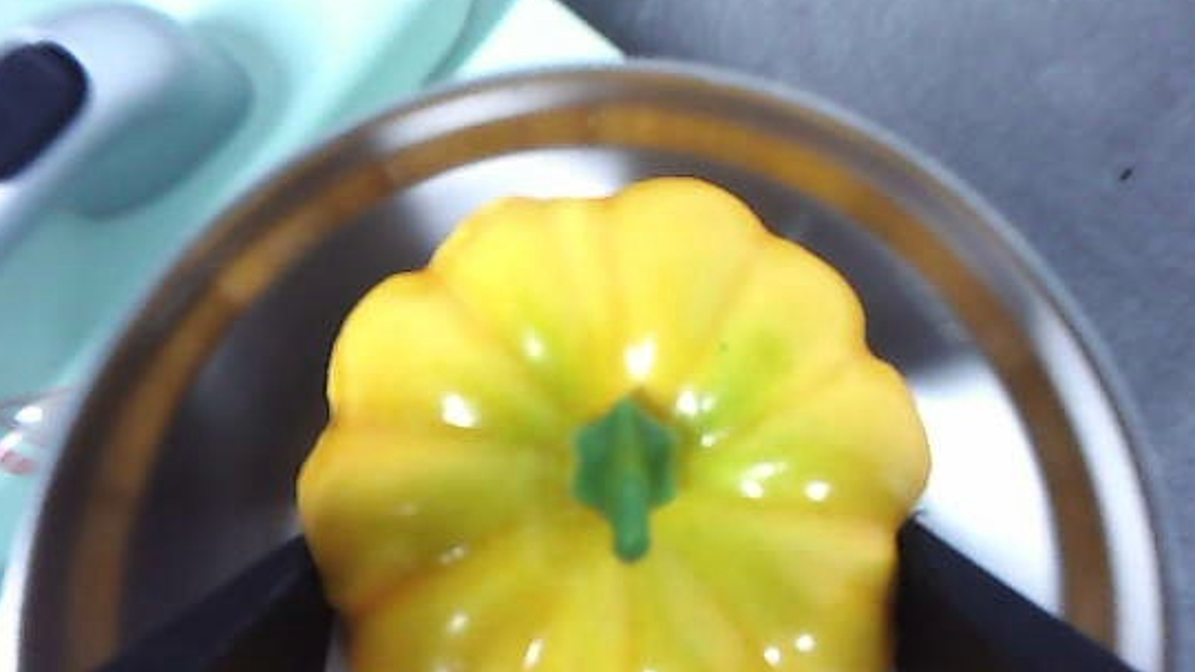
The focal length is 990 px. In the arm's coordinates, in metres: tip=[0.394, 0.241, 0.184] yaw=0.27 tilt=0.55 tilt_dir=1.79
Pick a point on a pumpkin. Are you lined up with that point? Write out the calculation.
Pumpkin: at (619, 498)
Going straight down, the gripper lands at: (612, 557)
Error right in the picture ~ 0.000 m
Error up in the picture ~ 0.007 m
Picture right, in the arm's axes = (cos(yaw), sin(yaw)) = (cos(0.27), sin(0.27)) = (0.964, 0.267)
Picture up, in the arm's axes = (-sin(yaw), cos(yaw)) = (-0.267, 0.964)
Move = error right * picture right + error up * picture up = 0.000 * (0.964, 0.267) + 0.007 * (-0.267, 0.964) = (-0.002, 0.007) m
New position = tip + move = (0.394, 0.241) + (-0.002, 0.007) = (0.392, 0.248) m
Distance to move = sqrt((-0.002)**2 + 0.007**2) = 0.007 m
Lined up (within 0.02 m)? 0.007 < 0.02, so yes
